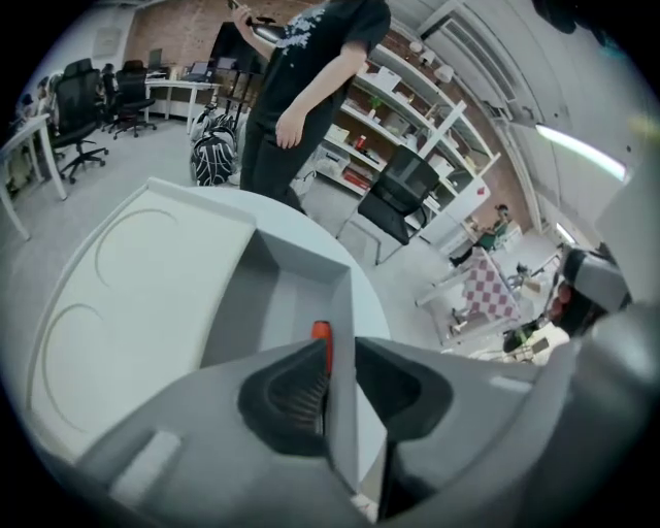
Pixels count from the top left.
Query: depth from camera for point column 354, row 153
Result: 1.77 m
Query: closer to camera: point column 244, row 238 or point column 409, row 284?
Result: point column 244, row 238
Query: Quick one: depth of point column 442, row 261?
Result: 2.66 m
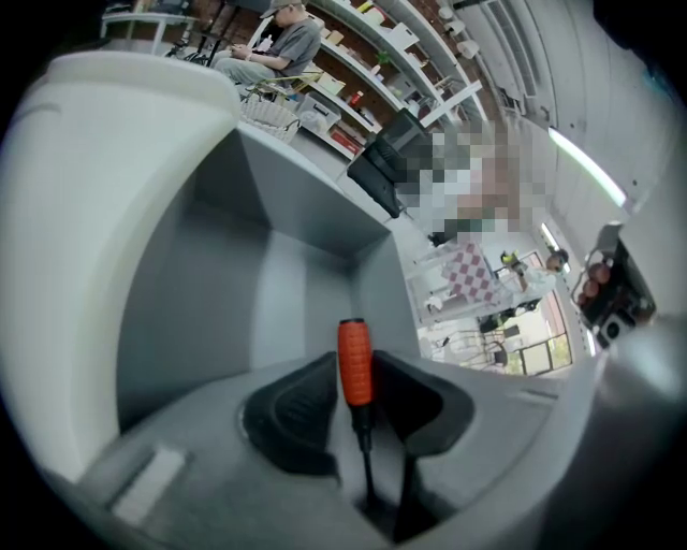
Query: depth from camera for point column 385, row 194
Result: 1.12 m
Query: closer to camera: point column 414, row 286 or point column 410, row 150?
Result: point column 410, row 150
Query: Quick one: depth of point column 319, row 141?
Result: 1.74 m
